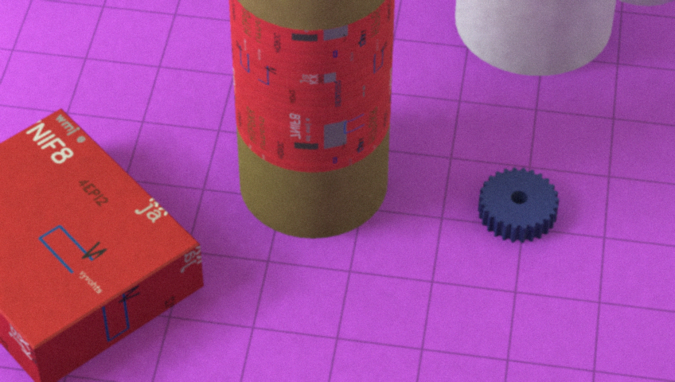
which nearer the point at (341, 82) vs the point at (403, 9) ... the point at (341, 82)
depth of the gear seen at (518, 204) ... 72 cm
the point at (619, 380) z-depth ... 68 cm
